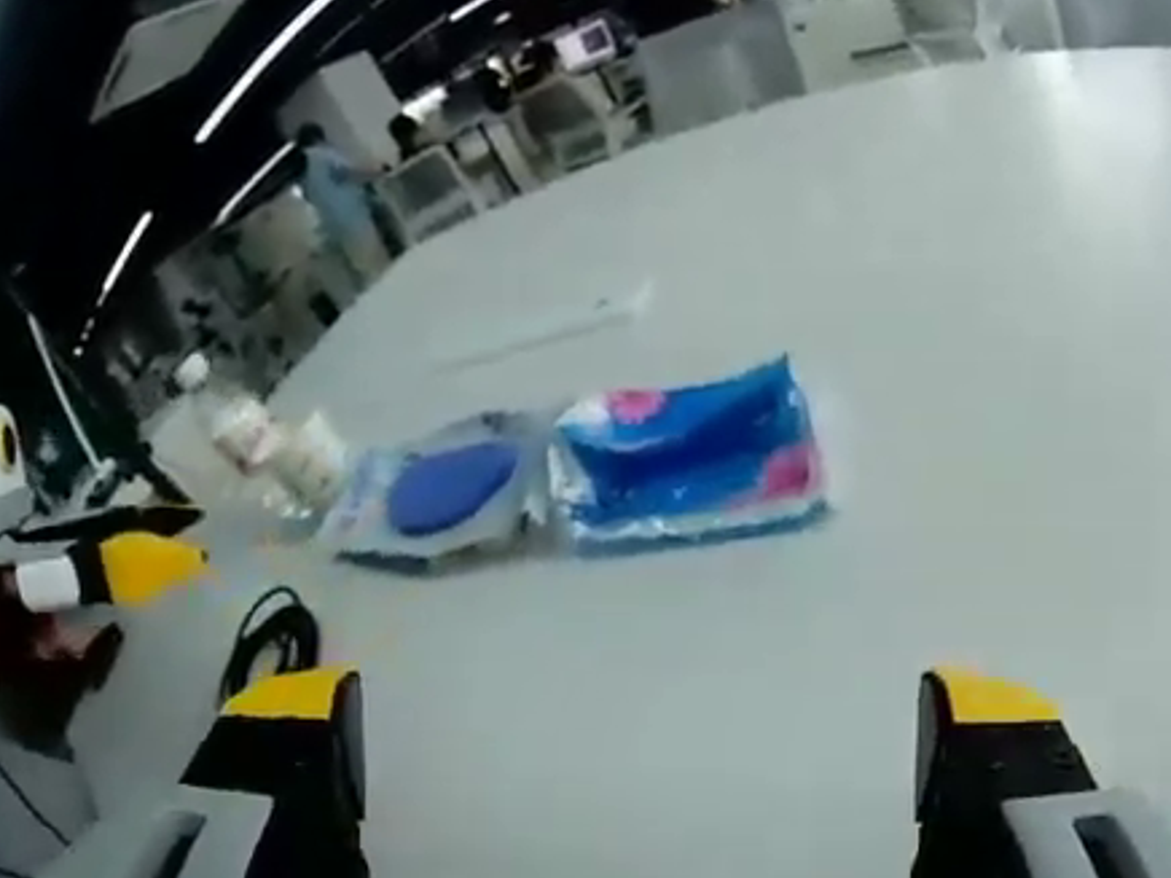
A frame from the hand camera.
Operator: the blue tissue pack located at (718, 460), width
Tell me briefly.
Robot: 13.4 centimeters, roughly.
